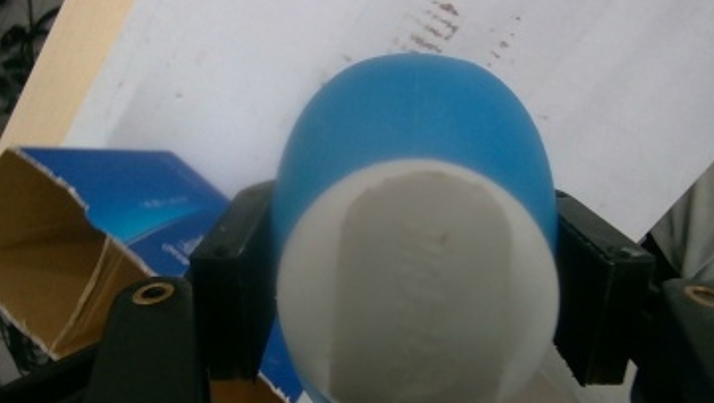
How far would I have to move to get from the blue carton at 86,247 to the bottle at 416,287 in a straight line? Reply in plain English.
They're about 403 millimeters apart.
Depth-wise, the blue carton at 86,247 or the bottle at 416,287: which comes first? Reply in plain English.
The bottle.
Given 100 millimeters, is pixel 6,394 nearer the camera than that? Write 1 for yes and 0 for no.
1
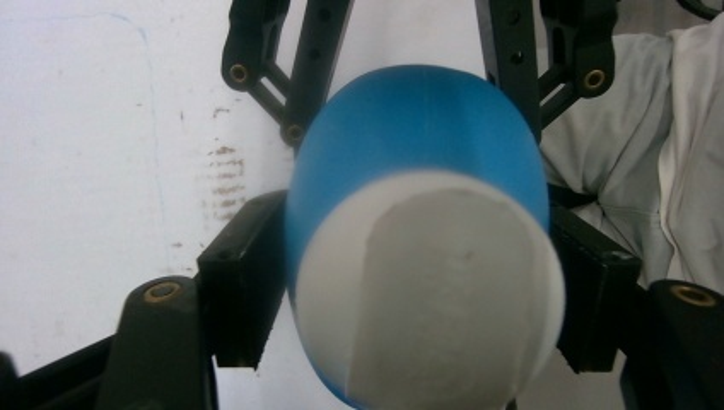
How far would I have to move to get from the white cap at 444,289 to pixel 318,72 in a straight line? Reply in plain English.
They're about 68 millimeters apart.
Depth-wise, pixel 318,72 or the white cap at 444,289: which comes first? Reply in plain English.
The white cap at 444,289.
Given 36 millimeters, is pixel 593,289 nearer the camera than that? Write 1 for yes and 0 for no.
0
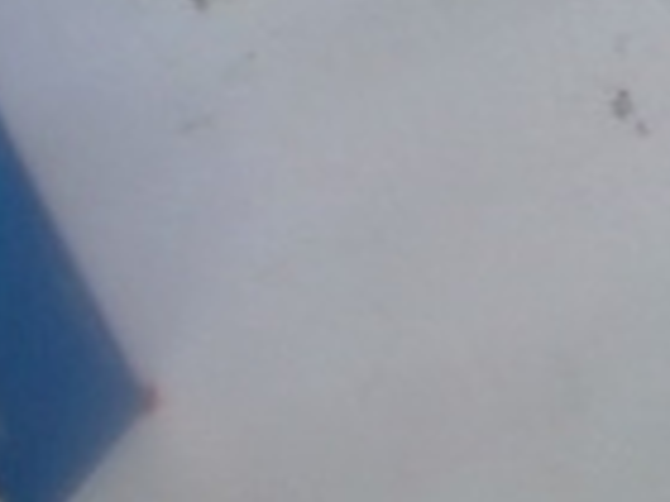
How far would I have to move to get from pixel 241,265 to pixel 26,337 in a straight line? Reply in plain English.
They're about 105 millimeters apart.
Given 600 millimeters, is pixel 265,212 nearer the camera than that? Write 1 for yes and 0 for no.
1
